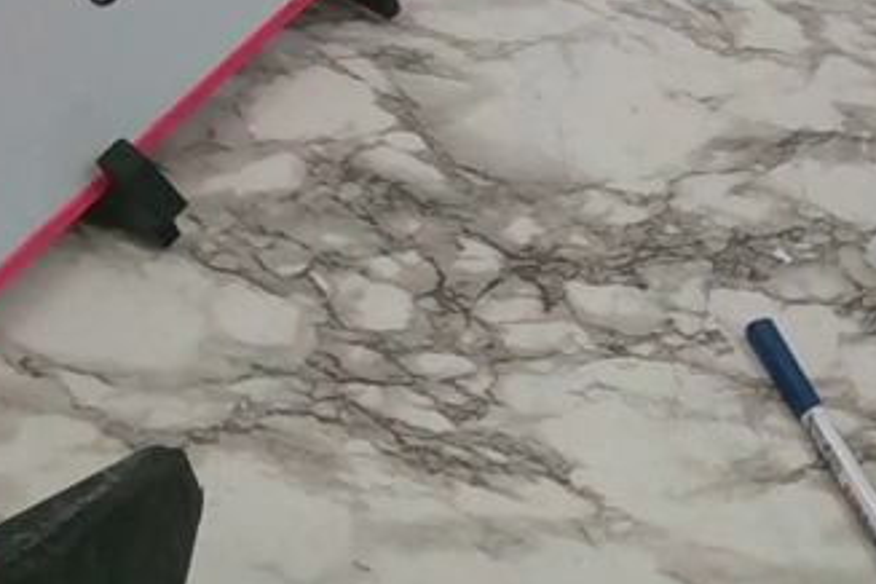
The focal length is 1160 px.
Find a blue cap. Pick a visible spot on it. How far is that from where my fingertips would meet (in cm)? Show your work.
Where the fingertips would meet: pixel (538, 472), depth: about 14.9 cm
Blue cap: pixel (762, 336), depth: about 45.7 cm
Ahead = object depth - fingertip depth = 45.7 - 14.9 = 30.8 cm
Right of the fingertips: about 7.3 cm
Down from the fingertips: about -1.4 cm
Straight-line distance = sqrt(ahead^2 + right^2 + down^2) = sqrt(30.8^2 + 7.3^2 + (-1.4)^2) = 31.7 cm
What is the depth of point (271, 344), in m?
0.407
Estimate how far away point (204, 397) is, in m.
0.390
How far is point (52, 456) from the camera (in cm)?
36.6
